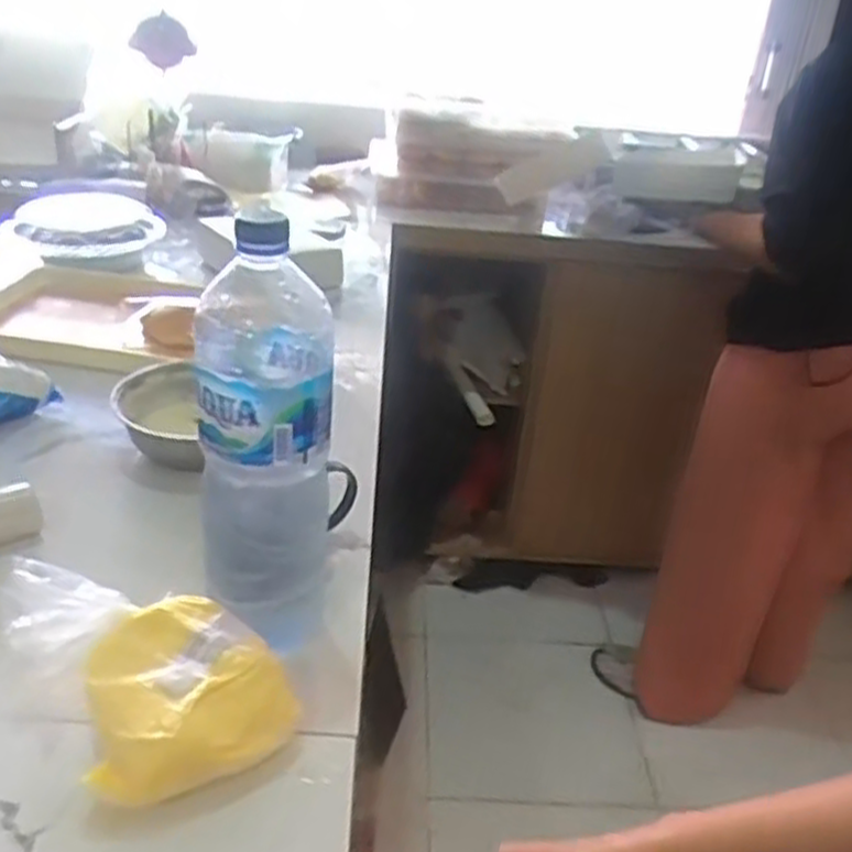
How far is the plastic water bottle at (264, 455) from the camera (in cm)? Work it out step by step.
Opposite edges: (264, 205), (264, 634)
Actual size: about 29.2 cm
Size in pixels = 634 - 205 = 429 px
Focal length: about 870 px
Distance from the camera = focal length * actual size / size in pixels = 870 * 29.2 / 429 = 59.2 cm
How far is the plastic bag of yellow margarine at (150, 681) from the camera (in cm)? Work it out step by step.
Opposite edges: (24, 674), (286, 674)
Actual size: about 17.1 cm
Size in pixels = 286 - 24 = 262 px
Distance from the camera = focal length * actual size / size in pixels = 870 * 17.1 / 262 = 56.8 cm
